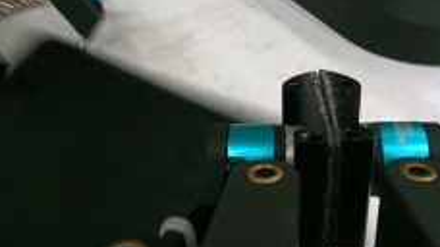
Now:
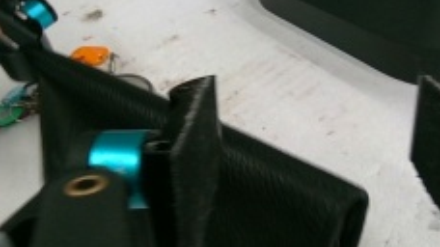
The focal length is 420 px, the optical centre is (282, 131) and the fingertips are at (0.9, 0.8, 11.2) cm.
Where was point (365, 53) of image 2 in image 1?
[327, 13]
